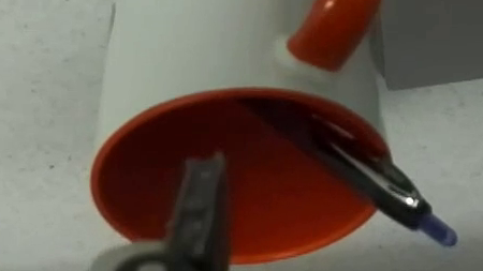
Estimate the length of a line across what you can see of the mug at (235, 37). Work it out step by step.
Real size ≈ 7.5 cm
Opposite edges: (113, 22), (371, 55)
Apparent size = √((371 − 113)² + (55 − 22)²) = 260 px
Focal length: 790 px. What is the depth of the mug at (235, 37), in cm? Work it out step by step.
Distance = focal length × real size / apparent size = 790 × 7.5 / 260 = 22.8 cm
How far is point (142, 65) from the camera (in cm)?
20.5
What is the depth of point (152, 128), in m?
0.25
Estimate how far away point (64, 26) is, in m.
0.30
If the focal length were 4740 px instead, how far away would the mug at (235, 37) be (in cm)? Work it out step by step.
Distance = focal length × real size / apparent size = 4740 × 7.5 / 260 = 136.7 cm
